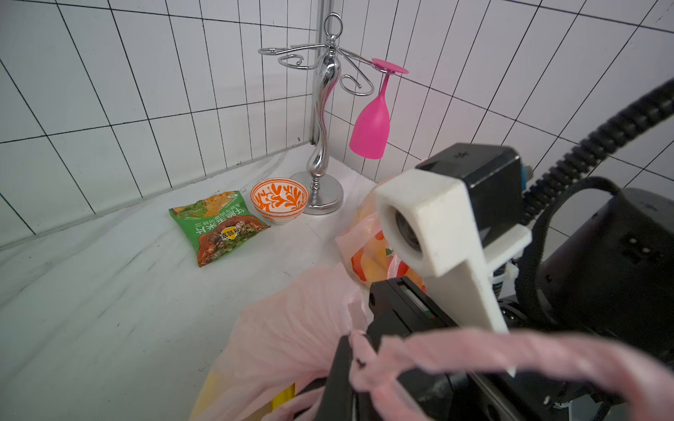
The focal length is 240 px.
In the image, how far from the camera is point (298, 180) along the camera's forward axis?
60.2 cm

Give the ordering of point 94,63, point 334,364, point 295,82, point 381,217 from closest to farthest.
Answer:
point 334,364 → point 381,217 → point 94,63 → point 295,82

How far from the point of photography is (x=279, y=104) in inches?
26.53

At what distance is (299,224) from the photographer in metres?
0.51

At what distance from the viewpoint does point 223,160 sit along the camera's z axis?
0.63 meters

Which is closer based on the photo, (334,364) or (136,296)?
(334,364)

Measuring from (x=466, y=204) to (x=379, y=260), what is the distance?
0.34 metres

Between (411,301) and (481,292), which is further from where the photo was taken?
(411,301)

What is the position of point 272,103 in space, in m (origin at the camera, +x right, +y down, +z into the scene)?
(-0.211, -0.283, 0.657)

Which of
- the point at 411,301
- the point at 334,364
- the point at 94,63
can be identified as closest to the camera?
the point at 334,364

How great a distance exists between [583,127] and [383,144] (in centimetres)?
36.9

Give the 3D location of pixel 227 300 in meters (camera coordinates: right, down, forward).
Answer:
(-0.187, 0.129, 0.364)

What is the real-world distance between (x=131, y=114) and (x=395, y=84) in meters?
0.57

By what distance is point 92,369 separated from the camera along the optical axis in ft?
0.91

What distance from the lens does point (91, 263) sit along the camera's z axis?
1.188ft

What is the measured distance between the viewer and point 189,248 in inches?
16.36

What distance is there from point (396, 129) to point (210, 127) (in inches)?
18.60

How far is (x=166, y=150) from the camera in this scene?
1.696 feet

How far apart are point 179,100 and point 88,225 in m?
0.27

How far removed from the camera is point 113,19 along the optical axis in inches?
14.69

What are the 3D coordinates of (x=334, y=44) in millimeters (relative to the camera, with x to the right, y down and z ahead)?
(-25, -271, 407)

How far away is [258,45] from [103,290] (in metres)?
0.54

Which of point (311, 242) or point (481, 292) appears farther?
point (311, 242)
